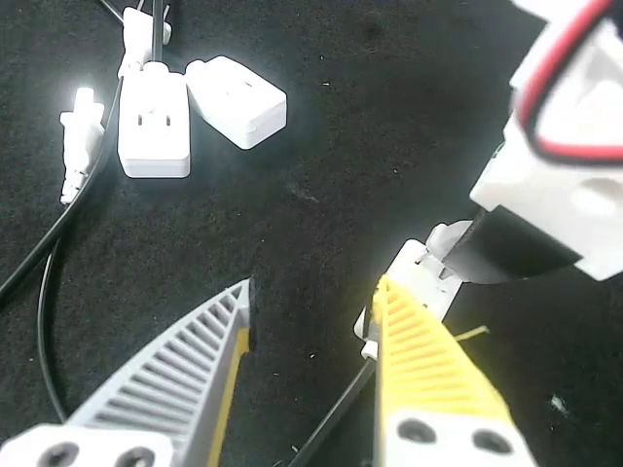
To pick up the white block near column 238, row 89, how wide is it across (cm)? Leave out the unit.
3.6

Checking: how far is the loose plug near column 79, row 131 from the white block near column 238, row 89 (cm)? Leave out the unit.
7.7

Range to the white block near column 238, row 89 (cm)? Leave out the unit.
22.1

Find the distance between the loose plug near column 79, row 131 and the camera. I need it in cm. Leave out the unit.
20.2

